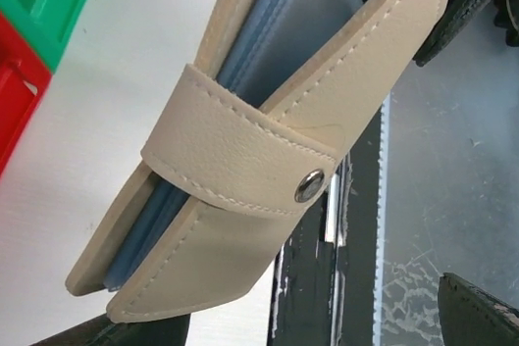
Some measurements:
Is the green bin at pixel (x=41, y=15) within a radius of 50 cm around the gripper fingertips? yes
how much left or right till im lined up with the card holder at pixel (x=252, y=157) left: 0.011 m
